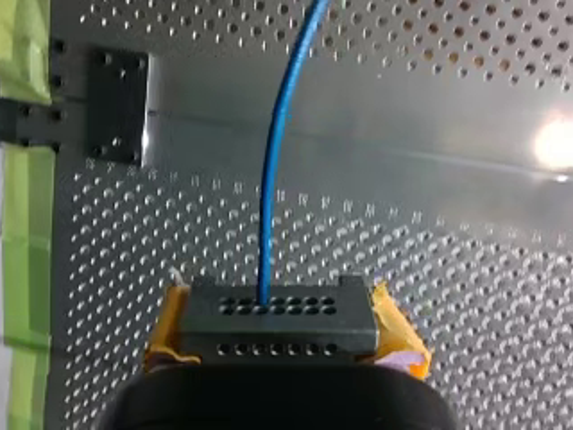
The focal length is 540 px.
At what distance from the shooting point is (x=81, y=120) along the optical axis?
1.586 feet

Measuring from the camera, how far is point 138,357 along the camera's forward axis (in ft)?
1.76

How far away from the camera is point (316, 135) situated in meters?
0.47

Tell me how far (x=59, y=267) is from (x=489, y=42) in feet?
1.42

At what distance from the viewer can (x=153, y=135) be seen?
0.48 m

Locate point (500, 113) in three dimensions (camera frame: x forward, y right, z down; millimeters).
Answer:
(445, 172, -81)

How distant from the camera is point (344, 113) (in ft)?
1.50

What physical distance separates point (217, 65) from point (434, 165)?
20.2 cm

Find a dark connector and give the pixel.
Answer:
(276, 305)

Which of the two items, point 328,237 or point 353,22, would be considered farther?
point 328,237

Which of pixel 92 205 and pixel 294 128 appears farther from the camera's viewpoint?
pixel 92 205

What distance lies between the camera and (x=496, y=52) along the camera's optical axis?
43.8cm

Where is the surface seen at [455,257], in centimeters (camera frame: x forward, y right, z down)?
(47.7, 14.8, 3.7)

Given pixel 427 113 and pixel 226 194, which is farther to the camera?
pixel 226 194

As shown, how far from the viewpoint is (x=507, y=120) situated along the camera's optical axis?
1.462 ft

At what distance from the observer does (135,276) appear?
1.689 feet

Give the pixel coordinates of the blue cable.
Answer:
[269,180]

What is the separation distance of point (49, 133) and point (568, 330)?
497 mm

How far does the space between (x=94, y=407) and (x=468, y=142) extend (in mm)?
450
